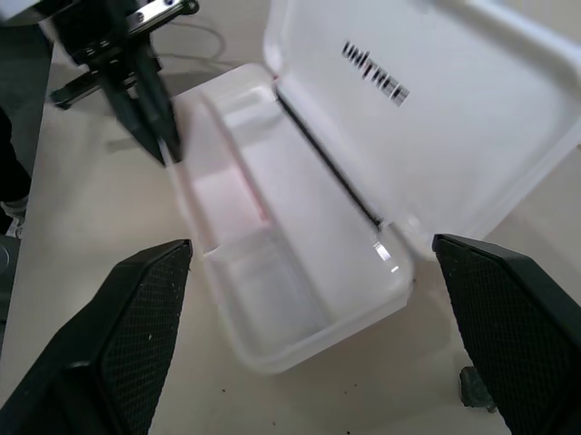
> what depth is pixel [172, 265] at
In m, please. Roughly is fine.
approx. 0.09 meters
> camera to pixel [281, 152] distance pls
In m, please. Roughly is fine.
approx. 0.24 meters
> Depth to pixel [300, 214], please. In m, please. Roughly is fine.
approx. 0.21 meters
> Camera-wise, pixel [256, 177] or pixel [545, 394], which is closer?
pixel [545, 394]
> Which one's nearer, pixel [182, 186] or pixel [450, 219]?
pixel [450, 219]
> Work out how far pixel [182, 186] is from pixel [450, 219]. In m, please. Roughly is fine.
approx. 0.16 meters
